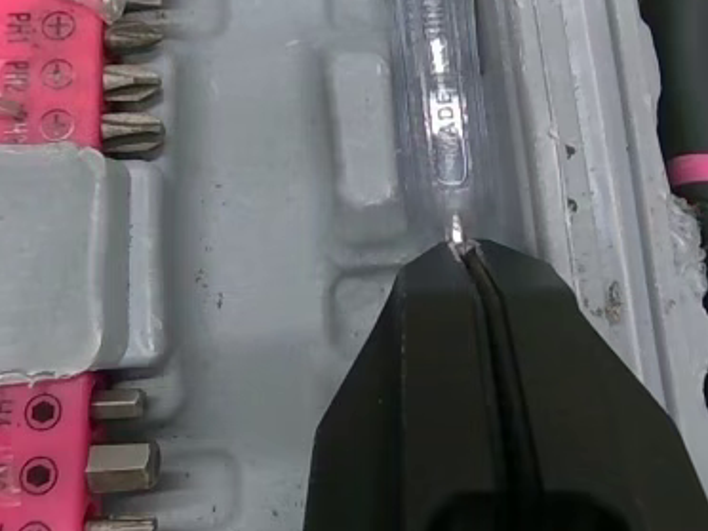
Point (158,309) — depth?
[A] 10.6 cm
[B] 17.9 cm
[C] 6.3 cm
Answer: [A]
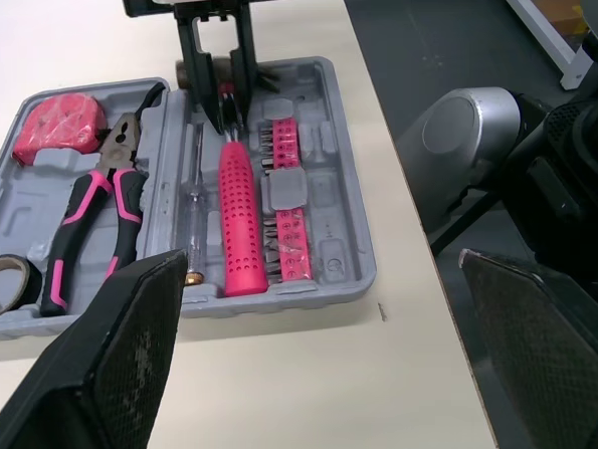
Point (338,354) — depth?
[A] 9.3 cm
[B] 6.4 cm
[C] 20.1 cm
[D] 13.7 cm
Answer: [C]
